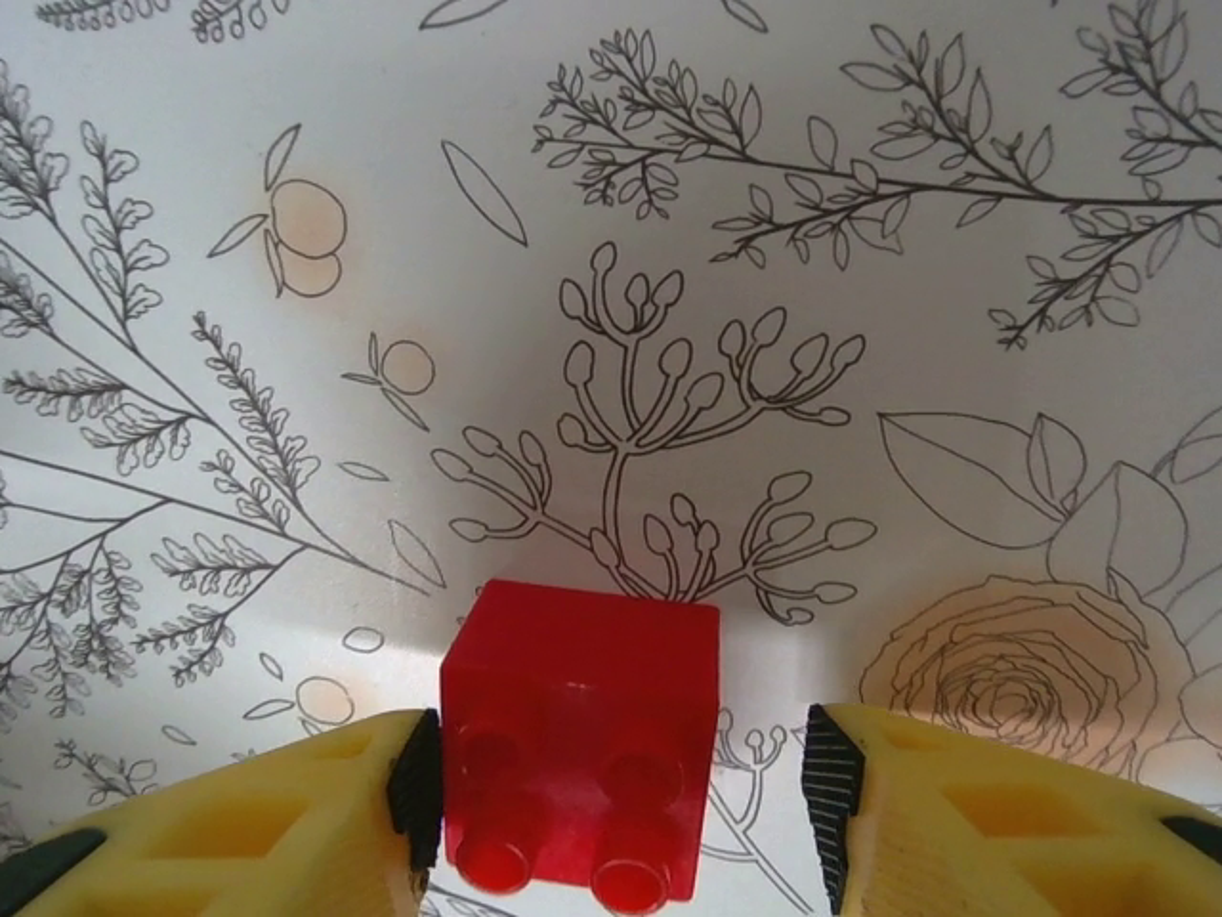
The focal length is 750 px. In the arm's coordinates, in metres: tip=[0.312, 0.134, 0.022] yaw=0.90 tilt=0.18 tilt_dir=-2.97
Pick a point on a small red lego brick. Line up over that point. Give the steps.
Small red lego brick: at (579, 696)
Spot straight below the gripper: (626, 742)
Gap right in the picture ≈ -0.005 m
Gap up in the picture ≈ 0.013 m
Picture right, in the arm's axes = (cos(yaw), sin(yaw)) = (cos(0.90), sin(0.90)) = (0.622, 0.783)
Picture up, in the arm's axes = (-sin(yaw), cos(yaw)) = (-0.783, 0.622)
Move = gap right × picture right + gap up × picture up = -0.005 × (0.622, 0.783) + 0.013 × (-0.783, 0.622) = (-0.013, 0.004) m
Target = tip + move = (0.312, 0.134) + (-0.013, 0.004) = (0.299, 0.138) m
Length of the move = √((-0.013)² + 0.004²) = 0.014 m
Lined up to begin with (within 0.02 m)? 0.014 < 0.02, so yes
